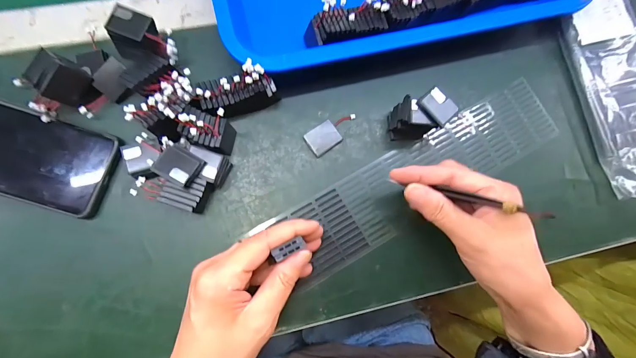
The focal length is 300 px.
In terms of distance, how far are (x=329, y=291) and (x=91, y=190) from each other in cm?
22.6

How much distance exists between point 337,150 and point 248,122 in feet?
0.295

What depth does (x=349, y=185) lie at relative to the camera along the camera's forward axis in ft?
0.960

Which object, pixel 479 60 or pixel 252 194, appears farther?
pixel 479 60

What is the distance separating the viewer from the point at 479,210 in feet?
0.761

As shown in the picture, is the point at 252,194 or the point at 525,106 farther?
the point at 525,106

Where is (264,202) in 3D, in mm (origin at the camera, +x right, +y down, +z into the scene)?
(-49, 22, 278)

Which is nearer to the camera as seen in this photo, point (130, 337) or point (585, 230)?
point (130, 337)

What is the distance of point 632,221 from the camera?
30.9cm

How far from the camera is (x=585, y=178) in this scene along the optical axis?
312 millimetres

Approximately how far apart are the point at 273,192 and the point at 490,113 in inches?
9.39

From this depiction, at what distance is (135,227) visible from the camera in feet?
0.899

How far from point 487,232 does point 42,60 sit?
380 mm

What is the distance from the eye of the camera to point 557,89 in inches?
12.81

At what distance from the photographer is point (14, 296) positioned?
256 millimetres

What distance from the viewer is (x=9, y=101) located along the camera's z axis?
0.873 feet

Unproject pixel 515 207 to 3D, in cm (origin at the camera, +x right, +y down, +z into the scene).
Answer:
(13.4, 1.9, 20.7)

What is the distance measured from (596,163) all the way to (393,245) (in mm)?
233

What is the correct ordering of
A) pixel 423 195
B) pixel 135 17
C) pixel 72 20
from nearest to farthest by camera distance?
pixel 423 195
pixel 135 17
pixel 72 20

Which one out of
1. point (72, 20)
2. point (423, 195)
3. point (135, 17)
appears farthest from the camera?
point (72, 20)

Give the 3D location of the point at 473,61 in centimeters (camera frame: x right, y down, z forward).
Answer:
(16.7, -12.6, 32.5)

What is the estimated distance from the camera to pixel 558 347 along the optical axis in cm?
22.7

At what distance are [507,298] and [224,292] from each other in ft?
0.661
